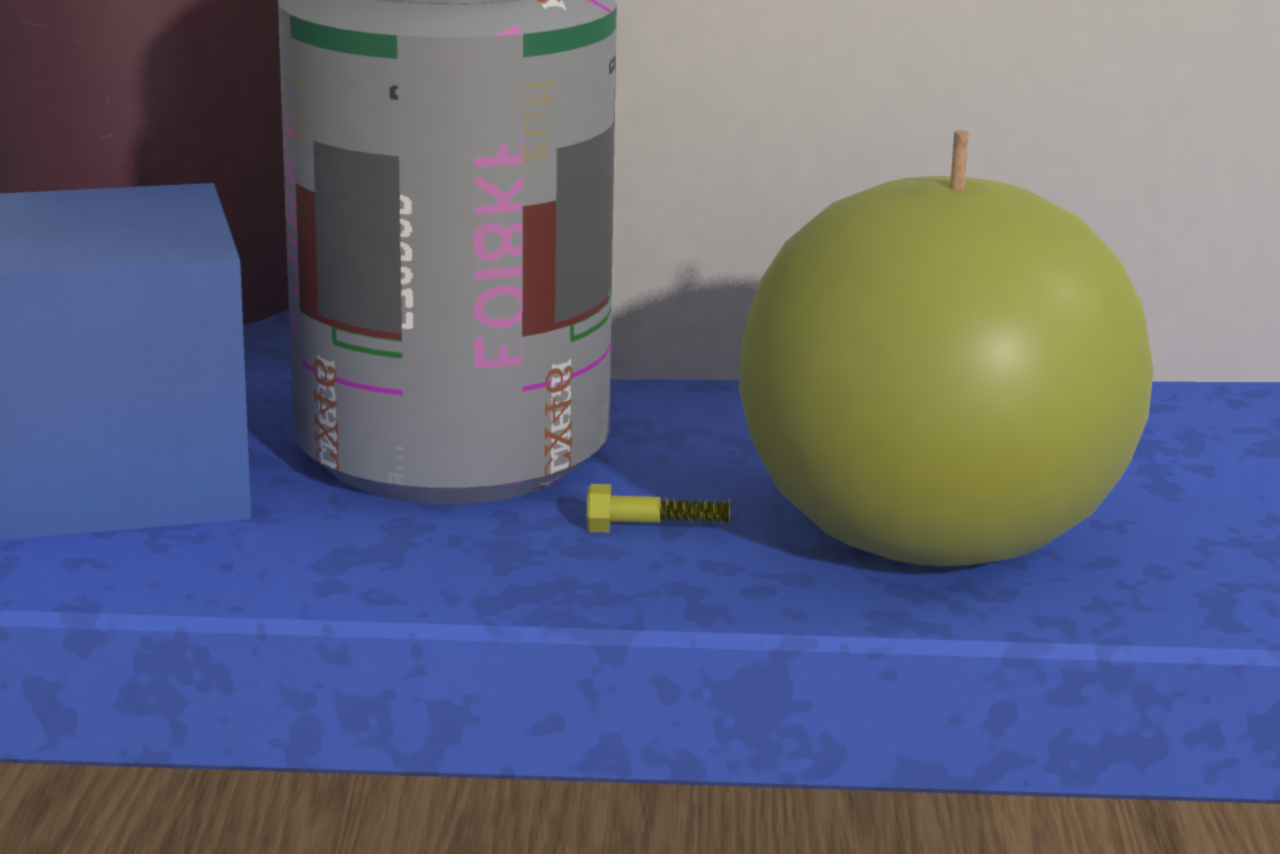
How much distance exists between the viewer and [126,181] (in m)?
0.524

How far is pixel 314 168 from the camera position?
0.435 metres

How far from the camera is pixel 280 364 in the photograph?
524 millimetres

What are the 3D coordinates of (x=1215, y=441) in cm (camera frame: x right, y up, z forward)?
(12.0, -0.3, 49.3)

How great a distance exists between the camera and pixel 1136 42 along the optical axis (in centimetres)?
49.7

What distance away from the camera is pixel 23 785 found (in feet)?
6.467

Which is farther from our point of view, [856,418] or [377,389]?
[377,389]

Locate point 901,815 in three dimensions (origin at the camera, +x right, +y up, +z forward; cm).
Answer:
(21.5, -32.0, 195.7)

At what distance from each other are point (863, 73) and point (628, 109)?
0.050m

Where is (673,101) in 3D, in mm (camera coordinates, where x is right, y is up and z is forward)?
(7, 68, 497)

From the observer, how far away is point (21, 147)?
52.7 cm

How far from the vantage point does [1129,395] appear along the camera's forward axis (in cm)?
40.9

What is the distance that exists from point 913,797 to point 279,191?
1515mm

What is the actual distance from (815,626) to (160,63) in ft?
0.674

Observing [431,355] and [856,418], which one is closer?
[856,418]

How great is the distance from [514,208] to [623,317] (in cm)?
8.8

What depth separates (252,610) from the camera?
1.347 feet

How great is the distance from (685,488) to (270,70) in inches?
5.82

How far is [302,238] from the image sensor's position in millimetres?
444

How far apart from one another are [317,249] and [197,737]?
92 mm
